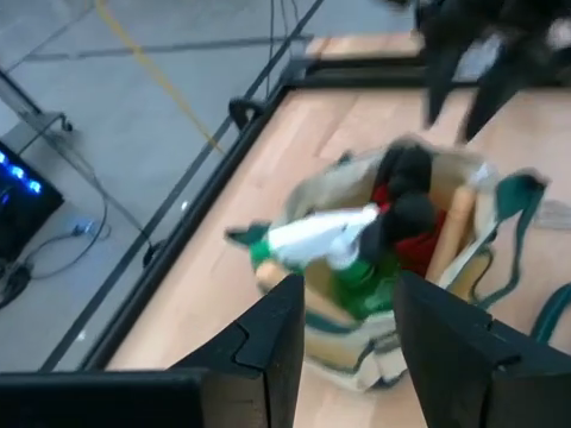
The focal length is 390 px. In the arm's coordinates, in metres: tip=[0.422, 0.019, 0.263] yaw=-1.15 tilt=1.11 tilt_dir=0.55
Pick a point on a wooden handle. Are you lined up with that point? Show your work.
Wooden handle: pixel (452, 226)
Where the gripper would land if lowered straight down: below the picture
Error right in the picture: about 0.063 m
Error up in the picture: about 0.125 m
Picture right, in the arm's axes = (cos(yaw), sin(yaw)) = (cos(-1.15), sin(-1.15)) = (0.408, -0.913)
Picture up, in the arm's axes = (-sin(yaw), cos(yaw)) = (0.913, 0.408)
Move = error right * picture right + error up * picture up = 0.063 * (0.408, -0.913) + 0.125 * (0.913, 0.408) = (0.140, -0.007) m
Target = tip + move = (0.422, 0.019) + (0.140, -0.007) = (0.562, 0.012) m
Distance to move = sqrt(0.140^2 + (-0.007)^2) = 0.140 m
Lined up (within 0.02 m)? 0.140 >= 0.02, so no
